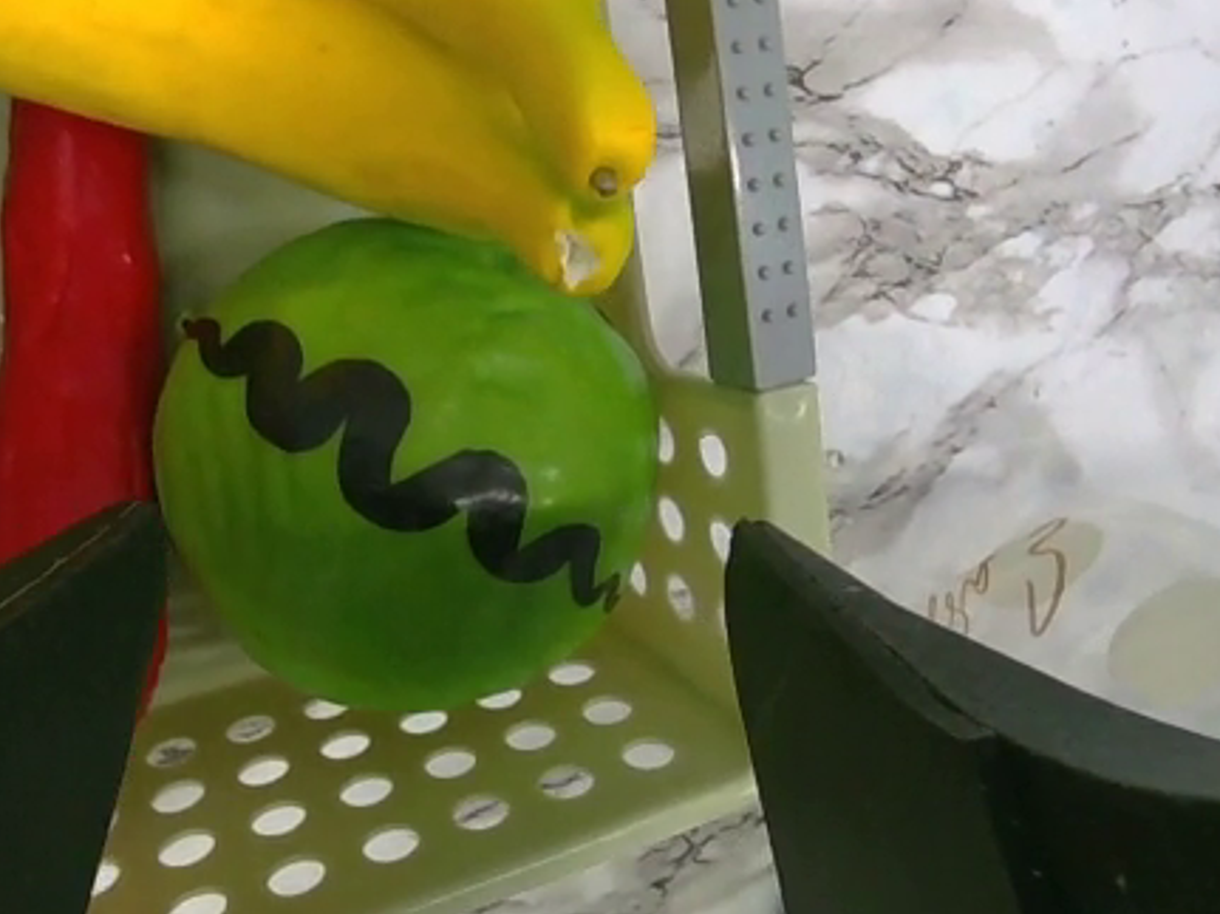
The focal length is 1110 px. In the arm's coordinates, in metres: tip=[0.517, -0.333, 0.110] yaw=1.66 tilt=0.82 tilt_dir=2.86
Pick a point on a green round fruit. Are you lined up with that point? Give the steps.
Green round fruit: at (406, 457)
Spot straight below the gripper: (435, 546)
Error right in the image ≈ -0.004 m
Error up in the image ≈ 0.012 m
Image right, in the arm's axes = (cos(yaw), sin(yaw)) = (cos(1.66), sin(1.66)) = (-0.089, 0.996)
Image up, in the arm's axes = (-sin(yaw), cos(yaw)) = (-0.996, -0.089)
Move = error right × image right + error up × image up = -0.004 × (-0.089, 0.996) + 0.012 × (-0.996, -0.089) = (-0.012, -0.005) m
New position = tip + move = (0.517, -0.333) + (-0.012, -0.005) = (0.505, -0.338) m
Distance to move = √((-0.012)² + (-0.005)²) = 0.013 m
Lined up (within 0.02 m)? 0.013 < 0.02, so yes
